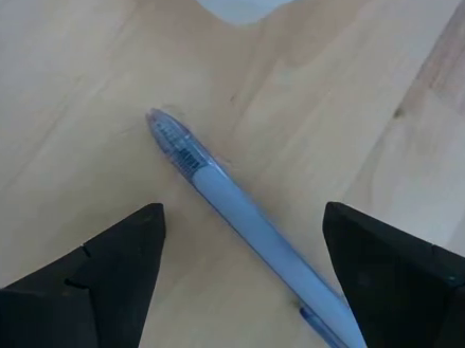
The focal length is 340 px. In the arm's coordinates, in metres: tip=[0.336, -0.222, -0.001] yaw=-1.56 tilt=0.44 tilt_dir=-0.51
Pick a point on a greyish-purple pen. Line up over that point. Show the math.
Greyish-purple pen: at (227, 194)
Where the gripper would land: (240, 220)
Offset right in the image ≈ -0.006 m
Offset up in the image ≈ 0.009 m
Image right, in the arm's axes = (cos(yaw), sin(yaw)) = (cos(-1.56), sin(-1.56)) = (0.011, -1.000)
Image up, in the arm's axes = (-sin(yaw), cos(yaw)) = (1.000, 0.011)
Move = offset right × image right + offset up × image up = -0.006 × (0.011, -1.000) + 0.009 × (1.000, 0.011) = (0.009, 0.006) m
Target = tip + move = (0.336, -0.222) + (0.009, 0.006) = (0.345, -0.216) m
Distance to move = √(0.009² + 0.006²) = 0.011 m
Lined up before the move (within 0.02 m)? 0.011 < 0.02, so yes
